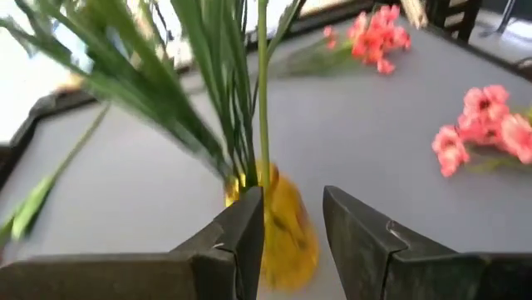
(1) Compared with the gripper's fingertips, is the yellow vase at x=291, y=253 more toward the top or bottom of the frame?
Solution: bottom
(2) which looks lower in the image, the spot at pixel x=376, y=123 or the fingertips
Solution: the fingertips
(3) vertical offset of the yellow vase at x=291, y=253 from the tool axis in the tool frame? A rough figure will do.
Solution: 8cm down
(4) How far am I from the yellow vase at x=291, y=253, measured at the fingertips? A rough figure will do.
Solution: around 10cm
